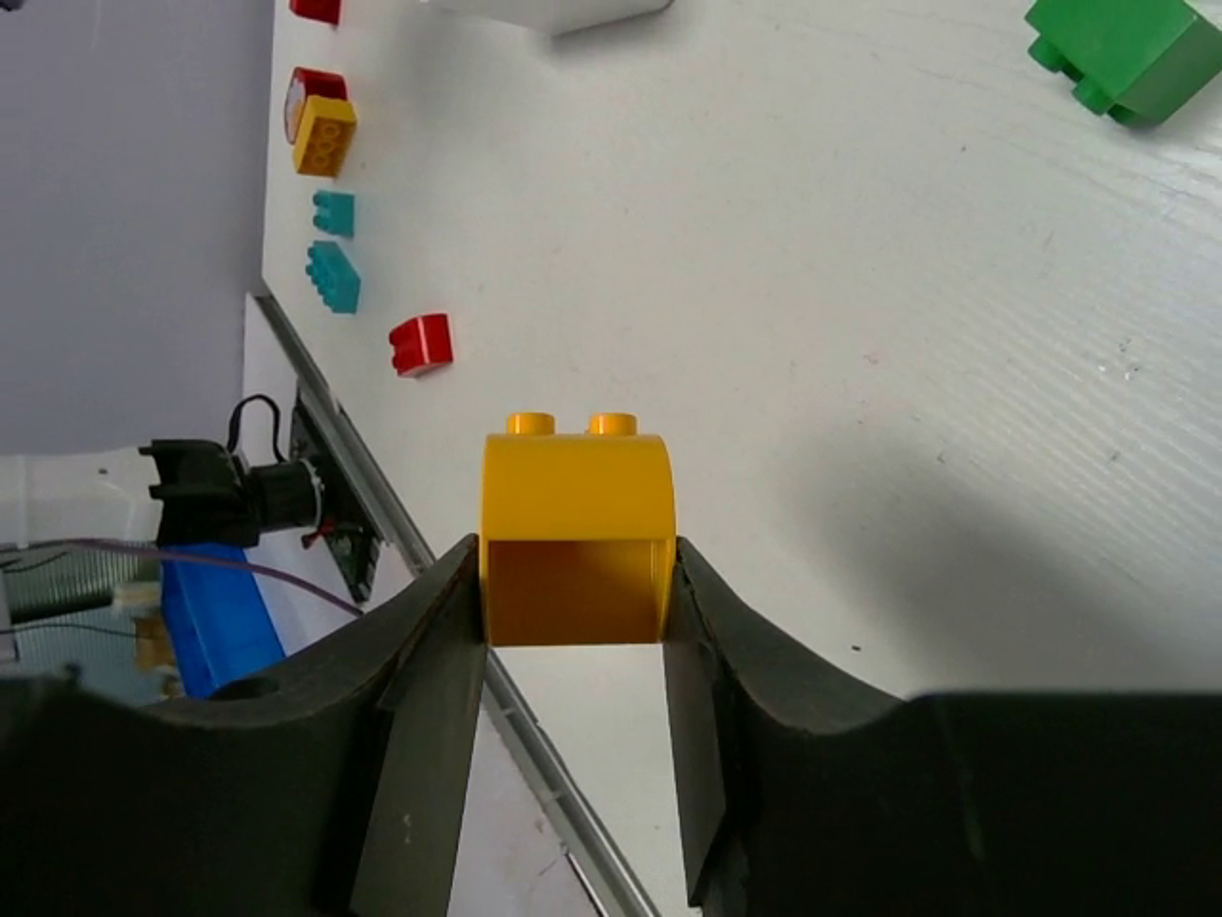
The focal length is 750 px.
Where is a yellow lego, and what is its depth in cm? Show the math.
Pixel: (579, 507)
Edges: (577, 436), (577, 642)
Size in the image = 642 - 436 = 206 px
Actual size ≈ 3.6 cm
Depth = focal length · actual size / size in the image = 750 · 3.6 / 206 = 13.1 cm
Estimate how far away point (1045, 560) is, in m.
0.21
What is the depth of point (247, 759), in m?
0.05
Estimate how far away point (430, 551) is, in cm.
55.2
